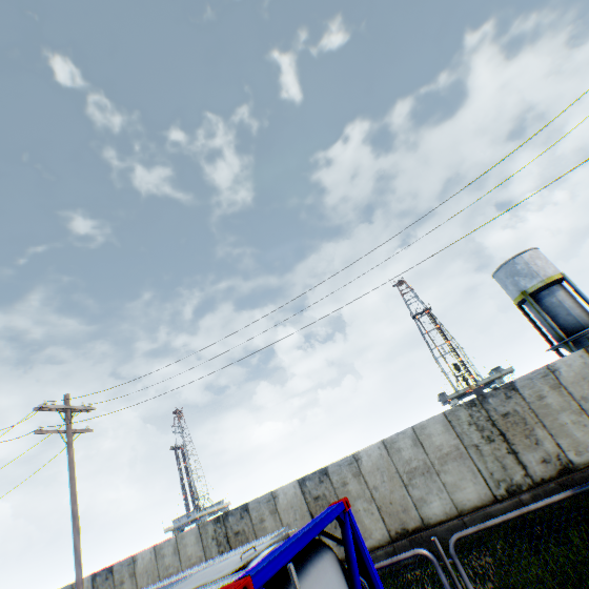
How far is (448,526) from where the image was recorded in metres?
11.0

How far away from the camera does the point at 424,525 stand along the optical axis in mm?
11243

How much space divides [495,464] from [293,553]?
1116 centimetres

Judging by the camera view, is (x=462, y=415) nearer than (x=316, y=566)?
No

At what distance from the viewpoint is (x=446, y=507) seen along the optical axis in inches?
441

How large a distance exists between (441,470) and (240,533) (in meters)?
8.15

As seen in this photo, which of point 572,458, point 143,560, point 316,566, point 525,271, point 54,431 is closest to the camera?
point 316,566

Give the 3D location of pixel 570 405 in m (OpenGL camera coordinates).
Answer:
(8.78, -3.56, -10.96)

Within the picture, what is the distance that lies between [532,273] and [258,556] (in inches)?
1277

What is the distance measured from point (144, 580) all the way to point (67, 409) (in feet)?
26.5

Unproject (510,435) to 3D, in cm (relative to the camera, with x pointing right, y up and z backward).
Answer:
(708, -468, -1124)

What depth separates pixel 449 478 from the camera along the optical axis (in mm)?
11436

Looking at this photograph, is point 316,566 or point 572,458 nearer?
point 316,566

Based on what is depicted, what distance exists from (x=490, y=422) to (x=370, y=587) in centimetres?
950

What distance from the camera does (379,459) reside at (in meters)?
12.4

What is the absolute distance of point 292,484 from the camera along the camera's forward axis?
1315 centimetres

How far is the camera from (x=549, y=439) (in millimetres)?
10861

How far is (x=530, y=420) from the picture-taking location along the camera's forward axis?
441 inches

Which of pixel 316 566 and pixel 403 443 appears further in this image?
pixel 403 443

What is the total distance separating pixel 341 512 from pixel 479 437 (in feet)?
31.0

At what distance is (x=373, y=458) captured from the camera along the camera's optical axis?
40.8ft

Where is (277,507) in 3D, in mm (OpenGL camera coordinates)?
(-706, -8366, -13070)

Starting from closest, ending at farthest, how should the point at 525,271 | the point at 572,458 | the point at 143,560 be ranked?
the point at 572,458, the point at 143,560, the point at 525,271
